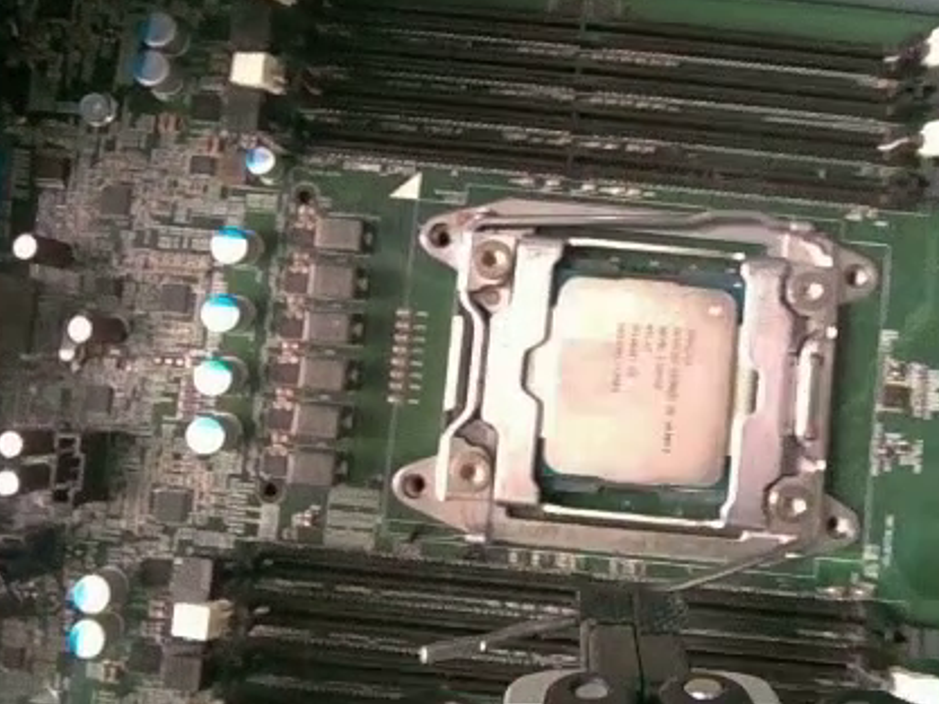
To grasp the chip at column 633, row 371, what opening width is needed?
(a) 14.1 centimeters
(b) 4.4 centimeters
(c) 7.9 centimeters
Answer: b
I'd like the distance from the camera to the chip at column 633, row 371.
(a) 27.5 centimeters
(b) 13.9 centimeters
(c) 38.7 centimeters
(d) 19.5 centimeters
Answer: d
